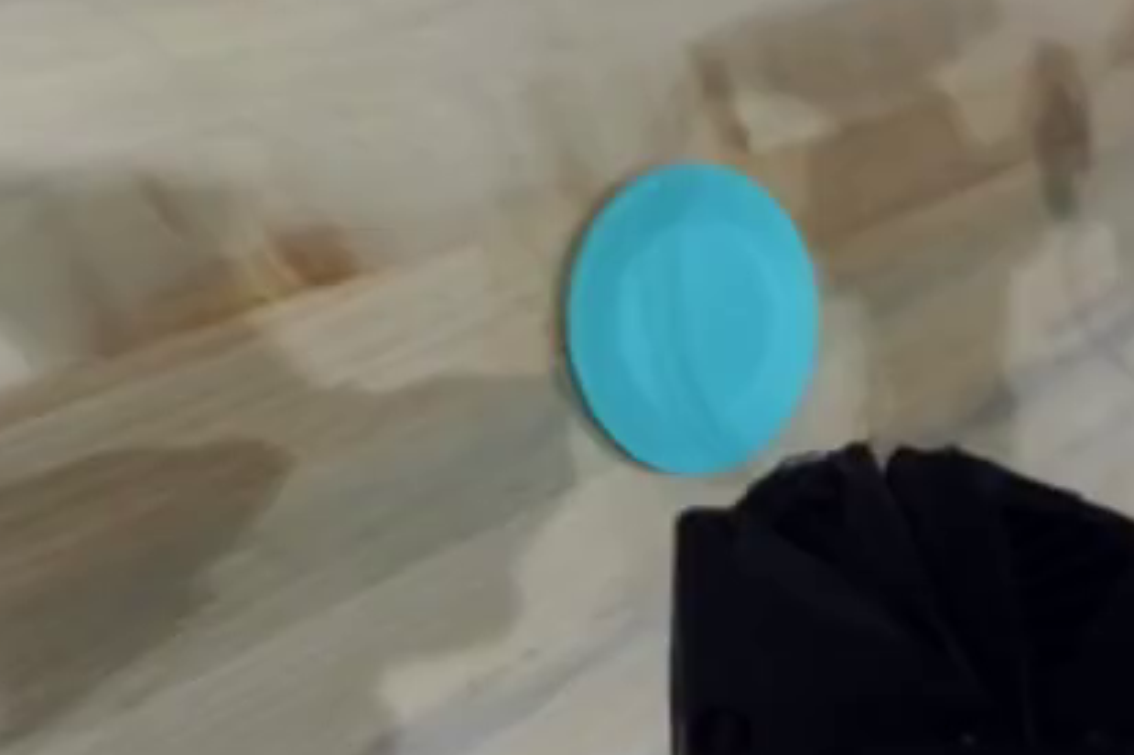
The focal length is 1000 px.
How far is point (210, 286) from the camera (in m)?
0.28
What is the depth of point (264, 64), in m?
0.29
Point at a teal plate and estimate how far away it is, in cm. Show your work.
Position in the image: (693, 317)
Edge pixels: (680, 474), (697, 164)
Apparent span = √((697 - 680)² + (474 - 164)²) = 310 px
Real span ≈ 11.4 cm
Depth = focal length × real span / apparent span = 1000 × 11.4 / 310 = 36.8 cm
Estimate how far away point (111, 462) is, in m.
0.27
